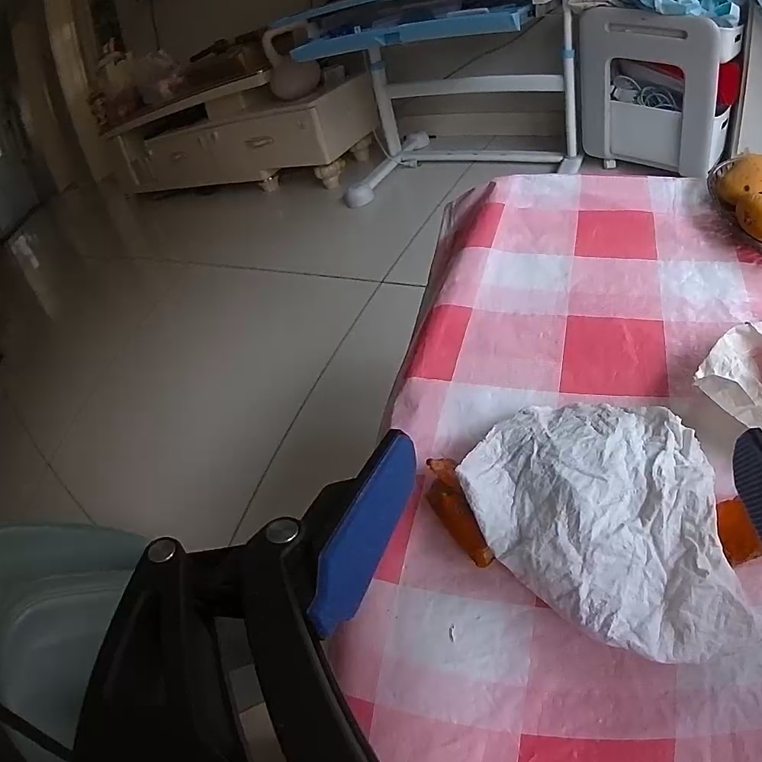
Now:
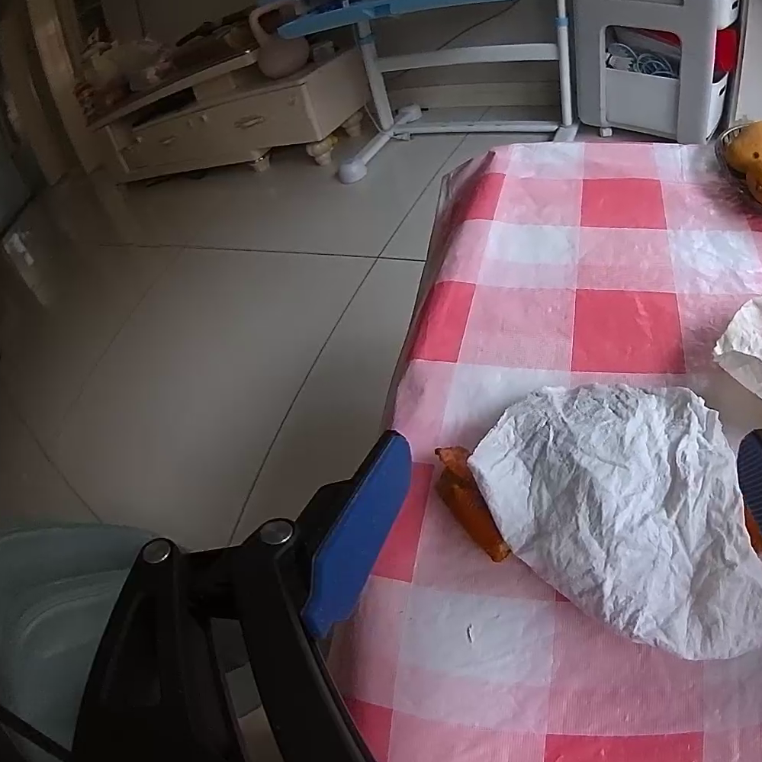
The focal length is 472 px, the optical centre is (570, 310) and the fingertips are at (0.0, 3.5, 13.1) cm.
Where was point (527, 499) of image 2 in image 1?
[511, 507]
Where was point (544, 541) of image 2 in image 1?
[525, 546]
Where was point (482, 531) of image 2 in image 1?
[467, 536]
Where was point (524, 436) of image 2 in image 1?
[510, 449]
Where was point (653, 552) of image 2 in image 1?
[627, 559]
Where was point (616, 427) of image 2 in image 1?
[596, 442]
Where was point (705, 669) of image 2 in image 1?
[677, 676]
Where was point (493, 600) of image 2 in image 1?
[475, 602]
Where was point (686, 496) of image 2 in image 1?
[661, 507]
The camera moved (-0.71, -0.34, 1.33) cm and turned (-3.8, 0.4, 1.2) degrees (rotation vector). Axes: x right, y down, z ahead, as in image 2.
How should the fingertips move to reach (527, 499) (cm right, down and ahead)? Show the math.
Match in image 1: (511, 507)
Lens distortion: too large to triangulate
Depth by eye ≈ 16.1 cm
Right of the camera ≈ -1.6 cm
Down from the camera ≈ 6.9 cm
Offset = (right, down, depth) − fingertips = (-1.6, 6.9, 16.1) − (0.0, 3.5, 13.1) = (-1.6, 3.4, 3.0) cm
Would closing now pinch that exact spot? no
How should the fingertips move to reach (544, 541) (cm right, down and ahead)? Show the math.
Match in image 1: (525, 546)
Lens distortion: too large to triangulate
Depth by eye ≈ 14.8 cm
Right of the camera ≈ -0.9 cm
Down from the camera ≈ 8.0 cm
Offset = (right, down, depth) − fingertips = (-0.9, 8.0, 14.8) − (0.0, 3.5, 13.1) = (-0.9, 4.5, 1.7) cm
Would closing now pinch that exact spot? no
